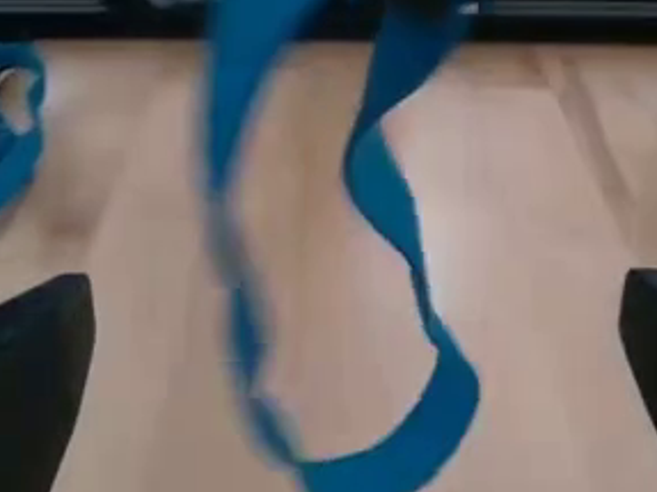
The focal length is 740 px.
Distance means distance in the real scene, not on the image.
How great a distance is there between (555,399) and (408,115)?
0.20 m

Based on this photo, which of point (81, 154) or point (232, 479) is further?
point (81, 154)

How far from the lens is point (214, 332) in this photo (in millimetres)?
293

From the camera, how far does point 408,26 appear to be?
3.41 inches

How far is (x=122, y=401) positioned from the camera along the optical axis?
26.7 cm

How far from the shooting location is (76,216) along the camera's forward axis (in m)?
0.34

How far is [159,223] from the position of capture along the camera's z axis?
344mm

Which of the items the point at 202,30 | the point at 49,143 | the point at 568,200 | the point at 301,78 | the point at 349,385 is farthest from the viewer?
the point at 202,30

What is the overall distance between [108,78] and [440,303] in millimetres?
262

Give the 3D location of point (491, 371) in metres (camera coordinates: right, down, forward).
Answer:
(0.059, 0.046, 0.284)

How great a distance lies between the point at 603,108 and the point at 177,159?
241 millimetres

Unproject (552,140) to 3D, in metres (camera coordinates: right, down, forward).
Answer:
(0.119, -0.057, 0.403)

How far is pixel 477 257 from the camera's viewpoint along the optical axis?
13.03 inches

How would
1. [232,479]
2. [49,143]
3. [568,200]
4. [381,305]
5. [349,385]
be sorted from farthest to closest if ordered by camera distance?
[49,143] > [568,200] > [381,305] > [349,385] > [232,479]

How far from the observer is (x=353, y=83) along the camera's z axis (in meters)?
0.45

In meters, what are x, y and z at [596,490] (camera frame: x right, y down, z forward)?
(0.084, 0.077, 0.248)

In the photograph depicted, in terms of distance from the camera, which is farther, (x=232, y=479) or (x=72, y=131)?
(x=72, y=131)

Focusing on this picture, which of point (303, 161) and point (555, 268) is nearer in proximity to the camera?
point (555, 268)

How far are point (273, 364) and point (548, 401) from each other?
99 mm

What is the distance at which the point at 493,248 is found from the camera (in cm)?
33.5

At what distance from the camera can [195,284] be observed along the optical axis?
31.4 centimetres

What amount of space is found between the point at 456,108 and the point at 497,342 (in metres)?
0.17

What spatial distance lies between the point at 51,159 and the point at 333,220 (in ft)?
0.51
